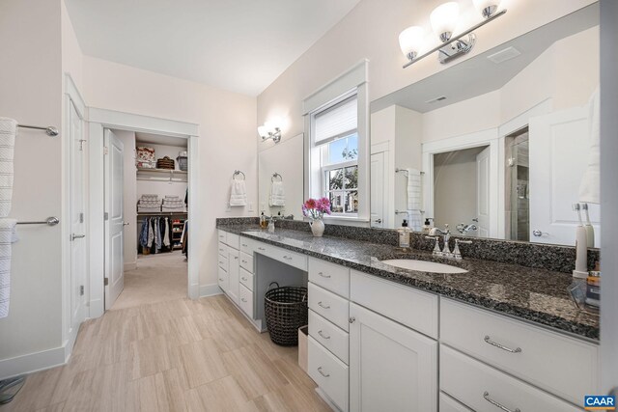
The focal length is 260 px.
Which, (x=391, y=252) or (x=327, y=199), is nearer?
(x=391, y=252)

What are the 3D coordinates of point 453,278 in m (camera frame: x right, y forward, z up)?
(0.51, 0.93, -0.26)

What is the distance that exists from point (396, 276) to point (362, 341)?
39cm

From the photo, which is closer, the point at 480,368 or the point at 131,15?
the point at 480,368

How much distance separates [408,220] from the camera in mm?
1646

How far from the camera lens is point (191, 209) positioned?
310cm

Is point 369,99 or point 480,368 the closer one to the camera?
point 480,368

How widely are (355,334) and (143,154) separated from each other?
5.88m

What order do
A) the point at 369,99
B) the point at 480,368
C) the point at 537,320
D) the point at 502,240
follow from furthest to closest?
the point at 369,99
the point at 502,240
the point at 480,368
the point at 537,320

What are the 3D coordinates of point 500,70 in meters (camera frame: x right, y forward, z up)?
(0.91, 1.24, 0.64)

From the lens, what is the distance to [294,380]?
5.35ft

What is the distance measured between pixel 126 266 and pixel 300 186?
3.57 meters

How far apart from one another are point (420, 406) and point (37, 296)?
2344 mm

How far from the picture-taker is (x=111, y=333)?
2.25 m

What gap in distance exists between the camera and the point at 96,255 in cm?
261

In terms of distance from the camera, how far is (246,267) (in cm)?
234

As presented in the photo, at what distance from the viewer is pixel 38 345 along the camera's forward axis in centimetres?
174

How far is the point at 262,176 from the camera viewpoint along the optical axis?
134 inches

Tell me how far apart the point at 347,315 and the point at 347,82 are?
5.72 feet

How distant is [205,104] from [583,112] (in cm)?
330

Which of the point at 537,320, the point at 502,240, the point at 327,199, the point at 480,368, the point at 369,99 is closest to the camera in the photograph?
the point at 537,320

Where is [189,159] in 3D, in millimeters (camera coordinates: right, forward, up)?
(-1412, 3094, 549)

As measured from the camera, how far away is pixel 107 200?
2715 millimetres
